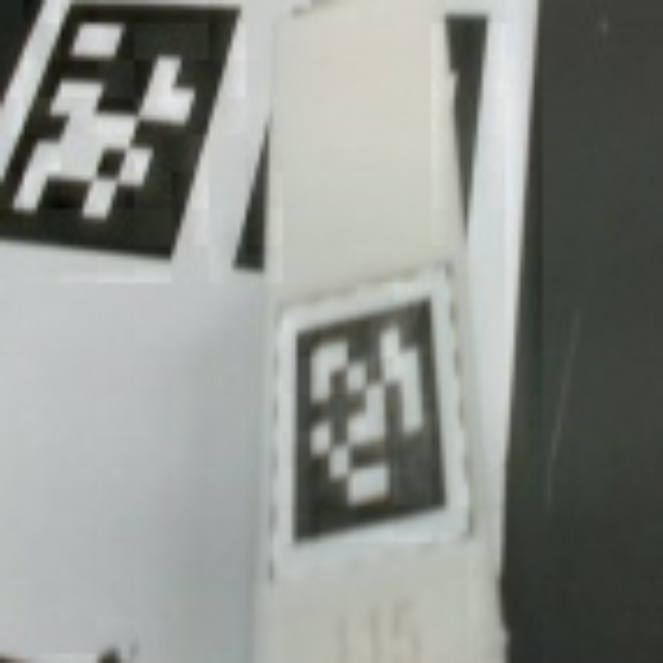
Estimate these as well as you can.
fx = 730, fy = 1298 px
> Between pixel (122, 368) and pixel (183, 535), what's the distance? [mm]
28 mm.
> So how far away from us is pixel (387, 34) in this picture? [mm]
124 mm.
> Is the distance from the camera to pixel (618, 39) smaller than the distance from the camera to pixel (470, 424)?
No.
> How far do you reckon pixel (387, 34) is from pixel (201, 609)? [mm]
64 mm.
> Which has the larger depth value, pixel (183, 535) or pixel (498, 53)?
Pixel (498, 53).
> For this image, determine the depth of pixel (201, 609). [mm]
128 mm.
